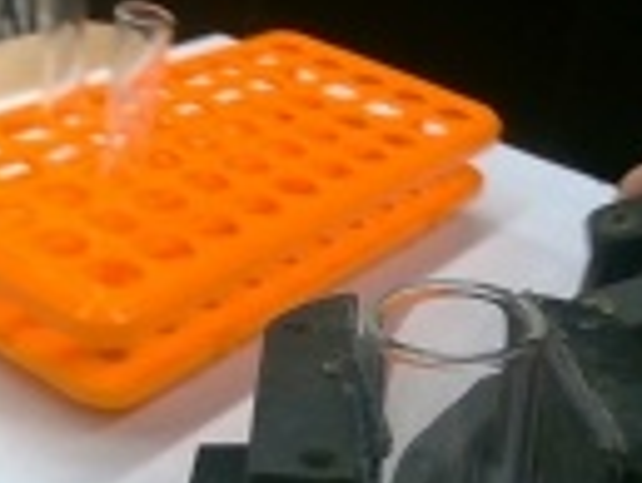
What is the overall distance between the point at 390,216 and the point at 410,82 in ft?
0.273

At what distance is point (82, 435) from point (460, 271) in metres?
0.180

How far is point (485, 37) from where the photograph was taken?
122.9 cm

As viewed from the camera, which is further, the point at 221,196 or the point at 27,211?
the point at 221,196

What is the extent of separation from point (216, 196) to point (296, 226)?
0.029 m

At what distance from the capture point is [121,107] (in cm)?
32.3

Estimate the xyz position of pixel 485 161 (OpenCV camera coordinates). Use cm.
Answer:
(8.1, -3.8, 54.2)

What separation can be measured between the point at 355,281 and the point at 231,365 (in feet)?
0.239

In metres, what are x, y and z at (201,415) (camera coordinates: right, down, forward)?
(-0.038, 0.056, 0.341)

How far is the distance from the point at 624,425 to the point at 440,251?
378 mm

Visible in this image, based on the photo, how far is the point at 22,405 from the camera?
13.14 inches

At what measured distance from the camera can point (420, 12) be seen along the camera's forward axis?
4.212 feet

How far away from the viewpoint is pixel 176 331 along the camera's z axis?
0.345 metres

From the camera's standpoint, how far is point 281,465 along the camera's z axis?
2.99 inches

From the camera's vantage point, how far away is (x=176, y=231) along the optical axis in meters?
0.345

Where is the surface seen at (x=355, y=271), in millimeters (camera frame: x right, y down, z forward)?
(13, 12, 416)

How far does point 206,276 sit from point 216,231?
0.031 meters

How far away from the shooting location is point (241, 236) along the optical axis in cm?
34.9

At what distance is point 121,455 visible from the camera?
32.0 centimetres
